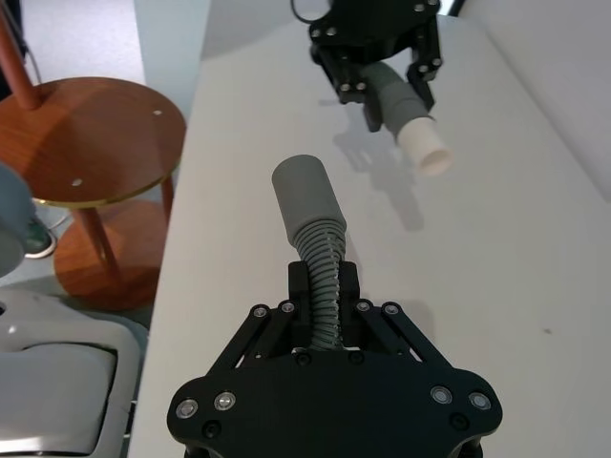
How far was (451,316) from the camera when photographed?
0.335 metres

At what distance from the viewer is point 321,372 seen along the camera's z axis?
0.369 feet

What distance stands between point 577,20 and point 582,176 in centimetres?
22.9

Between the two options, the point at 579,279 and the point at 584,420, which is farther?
the point at 579,279

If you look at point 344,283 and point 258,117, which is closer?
point 344,283

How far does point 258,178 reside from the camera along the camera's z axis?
390 mm

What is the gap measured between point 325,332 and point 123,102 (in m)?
1.068

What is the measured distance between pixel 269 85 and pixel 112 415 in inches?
27.33

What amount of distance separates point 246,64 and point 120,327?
67.4cm

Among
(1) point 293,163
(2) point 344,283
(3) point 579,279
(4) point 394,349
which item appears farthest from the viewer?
(3) point 579,279

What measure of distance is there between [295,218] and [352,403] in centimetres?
9.6

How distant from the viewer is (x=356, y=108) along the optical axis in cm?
49.3

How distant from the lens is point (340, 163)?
0.422 m

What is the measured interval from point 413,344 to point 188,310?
0.206 meters

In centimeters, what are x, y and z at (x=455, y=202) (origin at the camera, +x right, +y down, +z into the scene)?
(16.5, -2.9, 41.6)

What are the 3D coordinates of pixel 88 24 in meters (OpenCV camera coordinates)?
(-1.270, -1.188, 2.152)

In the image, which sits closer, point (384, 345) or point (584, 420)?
point (384, 345)

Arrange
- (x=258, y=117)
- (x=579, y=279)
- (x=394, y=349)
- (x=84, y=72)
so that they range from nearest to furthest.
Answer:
(x=394, y=349) < (x=579, y=279) < (x=258, y=117) < (x=84, y=72)

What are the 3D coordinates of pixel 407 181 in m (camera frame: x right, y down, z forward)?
(0.113, -0.054, 0.427)

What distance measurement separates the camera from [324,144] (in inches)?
17.22

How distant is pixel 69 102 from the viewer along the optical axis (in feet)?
3.247

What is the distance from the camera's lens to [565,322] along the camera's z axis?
338 millimetres

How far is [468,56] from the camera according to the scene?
0.605m
